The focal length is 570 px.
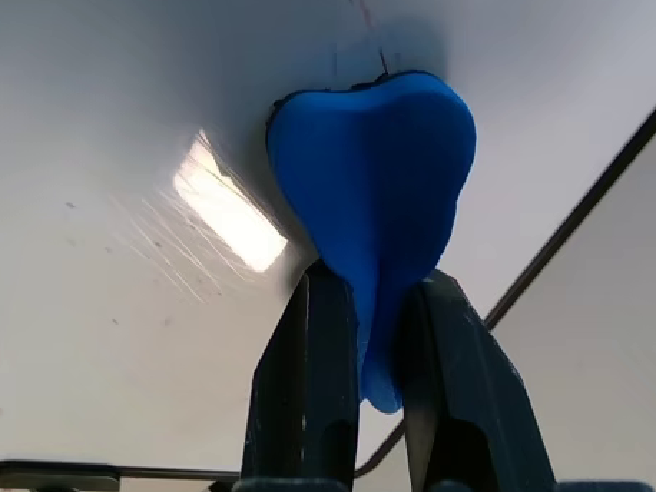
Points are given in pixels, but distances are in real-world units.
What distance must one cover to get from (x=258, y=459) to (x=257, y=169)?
6.8cm

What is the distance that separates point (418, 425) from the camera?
0.094 meters

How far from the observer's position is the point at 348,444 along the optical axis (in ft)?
0.261

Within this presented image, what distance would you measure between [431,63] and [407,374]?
63mm

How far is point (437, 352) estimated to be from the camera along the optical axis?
0.091 metres

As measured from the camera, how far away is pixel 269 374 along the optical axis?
0.090m

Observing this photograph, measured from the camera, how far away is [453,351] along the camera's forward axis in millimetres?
91

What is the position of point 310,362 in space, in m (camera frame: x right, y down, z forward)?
(-0.003, 0.018, 0.087)

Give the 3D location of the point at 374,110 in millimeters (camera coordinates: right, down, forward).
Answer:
(8, -23, 96)

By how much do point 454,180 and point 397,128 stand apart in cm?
1.4

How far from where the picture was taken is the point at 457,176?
0.330 feet

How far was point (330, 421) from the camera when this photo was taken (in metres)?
0.078

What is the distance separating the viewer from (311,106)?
96 millimetres

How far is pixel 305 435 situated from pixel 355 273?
4.0 cm

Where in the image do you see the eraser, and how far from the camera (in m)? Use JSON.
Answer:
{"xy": [380, 200], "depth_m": 0.103}
